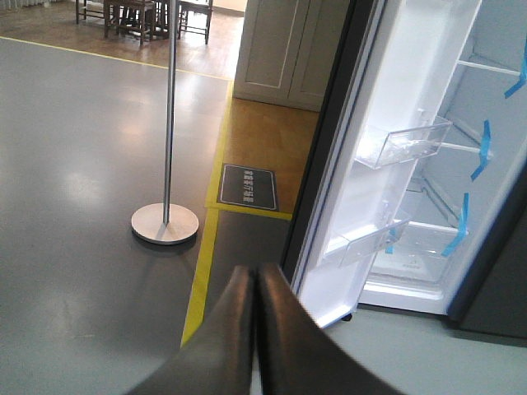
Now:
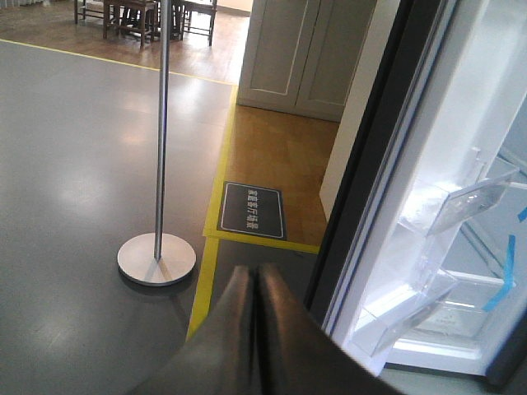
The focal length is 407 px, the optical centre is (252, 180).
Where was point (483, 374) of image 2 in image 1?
[445, 313]
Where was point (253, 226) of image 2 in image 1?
[249, 200]
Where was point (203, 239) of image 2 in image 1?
[205, 209]
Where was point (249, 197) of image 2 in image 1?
[245, 177]
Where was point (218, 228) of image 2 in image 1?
[218, 201]
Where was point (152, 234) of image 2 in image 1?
[161, 204]
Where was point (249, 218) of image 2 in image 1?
[245, 193]
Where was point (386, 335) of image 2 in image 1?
[353, 260]
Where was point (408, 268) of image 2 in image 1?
[371, 209]
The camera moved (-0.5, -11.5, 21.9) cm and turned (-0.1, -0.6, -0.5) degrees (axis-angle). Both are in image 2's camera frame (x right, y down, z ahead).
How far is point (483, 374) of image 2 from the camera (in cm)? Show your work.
Same point in image 1: (445, 313)
Lens distortion: small
Without the rotation = (445, 313) rotated by (0.1, 0.6, 0.5) degrees = (449, 315)
Shift in y = 315 - 374 = -59 px
Pixels from centre = 315 - 180 = 135 px
Depth = (focal length * move down - pixels from centre * move ahead) / shift = (407 * (-11.5) - 135 * 21.9) / (-59) = (-4680.5 - 2956.5) / (-59) = -7637 / (-59) = 129.4 cm
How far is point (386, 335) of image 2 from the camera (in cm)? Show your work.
Same point in image 1: (353, 260)
Lens distortion: small
Without the rotation = (353, 260) rotated by (0.1, 0.6, 0.5) degrees = (357, 260)
Shift in y = 260 - 335 = -75 px
Pixels from centre = 260 - 180 = 80 px
Depth = (focal length * move down - pixels from centre * move ahead) / shift = (407 * (-11.5) - 80 * 21.9) / (-75) = (-4680.5 - 1752) / (-75) = -6432.5 / (-75) = 85.8 cm
